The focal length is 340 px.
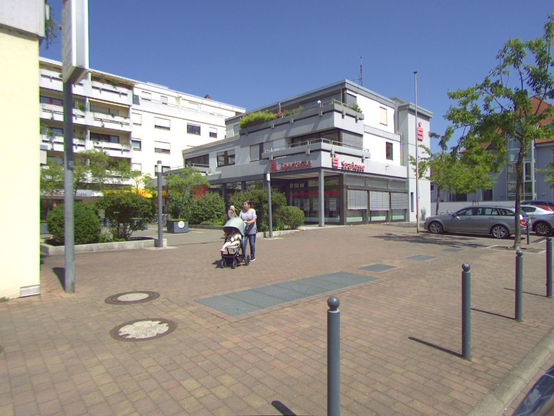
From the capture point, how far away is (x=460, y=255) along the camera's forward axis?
10.1 m

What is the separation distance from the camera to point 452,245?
12375 millimetres

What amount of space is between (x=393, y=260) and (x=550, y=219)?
1252cm

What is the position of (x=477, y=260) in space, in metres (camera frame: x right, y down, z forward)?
(5.37, 1.35, 9.20)

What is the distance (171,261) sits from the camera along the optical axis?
8.60m

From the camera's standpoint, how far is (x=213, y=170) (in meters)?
32.2

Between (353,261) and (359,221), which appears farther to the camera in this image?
(359,221)

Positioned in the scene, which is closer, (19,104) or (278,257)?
(19,104)

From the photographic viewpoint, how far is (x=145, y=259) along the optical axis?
29.7 ft

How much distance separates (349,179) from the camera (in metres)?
22.5

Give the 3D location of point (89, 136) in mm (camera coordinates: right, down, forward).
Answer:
(-19114, -7026, 35026)

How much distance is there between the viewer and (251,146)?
92.5 ft

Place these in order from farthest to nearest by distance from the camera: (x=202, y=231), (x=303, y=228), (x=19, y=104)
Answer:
(x=202, y=231)
(x=303, y=228)
(x=19, y=104)

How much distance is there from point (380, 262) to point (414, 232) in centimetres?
932

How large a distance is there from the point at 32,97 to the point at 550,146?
40680 millimetres

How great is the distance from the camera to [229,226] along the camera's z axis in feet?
27.3

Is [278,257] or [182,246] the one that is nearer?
[278,257]

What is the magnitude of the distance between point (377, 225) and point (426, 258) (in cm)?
1255

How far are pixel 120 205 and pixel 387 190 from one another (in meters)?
19.3

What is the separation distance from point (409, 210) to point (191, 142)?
27.2 m

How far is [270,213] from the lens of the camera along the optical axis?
16.1 metres

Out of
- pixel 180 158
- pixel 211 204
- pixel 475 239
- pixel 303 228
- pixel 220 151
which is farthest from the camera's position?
pixel 180 158

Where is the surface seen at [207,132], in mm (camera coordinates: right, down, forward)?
(-9014, -9302, 44298)
